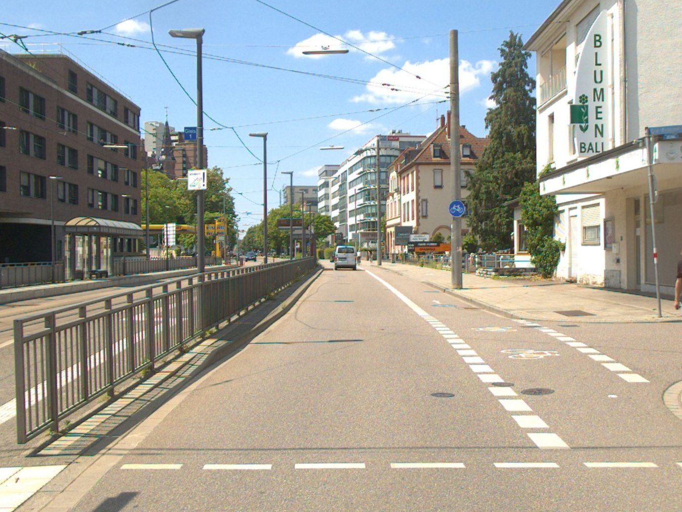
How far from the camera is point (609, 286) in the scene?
26000 millimetres

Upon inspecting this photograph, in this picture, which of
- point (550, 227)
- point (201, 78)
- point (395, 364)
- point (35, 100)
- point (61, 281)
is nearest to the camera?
point (395, 364)

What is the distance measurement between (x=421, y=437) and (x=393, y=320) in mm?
10312

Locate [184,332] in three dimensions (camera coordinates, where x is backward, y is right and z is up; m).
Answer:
(-10.82, -2.09, -0.98)

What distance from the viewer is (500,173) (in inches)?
2127

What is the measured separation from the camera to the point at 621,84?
24.9 metres

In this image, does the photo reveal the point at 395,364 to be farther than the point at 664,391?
Yes

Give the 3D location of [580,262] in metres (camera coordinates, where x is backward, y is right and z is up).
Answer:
(-29.31, 8.90, -0.22)

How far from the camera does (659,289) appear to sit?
2204cm

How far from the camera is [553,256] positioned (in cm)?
3262

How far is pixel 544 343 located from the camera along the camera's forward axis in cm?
1209

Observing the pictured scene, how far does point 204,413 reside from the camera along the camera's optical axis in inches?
293

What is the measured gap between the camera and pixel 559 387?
28.3 ft

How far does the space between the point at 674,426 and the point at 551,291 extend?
19.2 metres

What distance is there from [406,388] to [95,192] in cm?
7138

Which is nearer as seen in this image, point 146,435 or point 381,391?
point 146,435

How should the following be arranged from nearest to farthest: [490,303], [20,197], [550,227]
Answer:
[490,303], [550,227], [20,197]

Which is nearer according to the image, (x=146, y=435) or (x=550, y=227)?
(x=146, y=435)

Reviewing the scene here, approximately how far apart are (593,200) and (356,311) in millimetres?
11983

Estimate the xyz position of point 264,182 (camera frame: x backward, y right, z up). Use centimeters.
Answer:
(-2375, -225, 208)

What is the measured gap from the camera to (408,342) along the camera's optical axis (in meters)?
12.7

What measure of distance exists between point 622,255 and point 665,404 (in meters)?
18.1

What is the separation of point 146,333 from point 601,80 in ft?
66.9
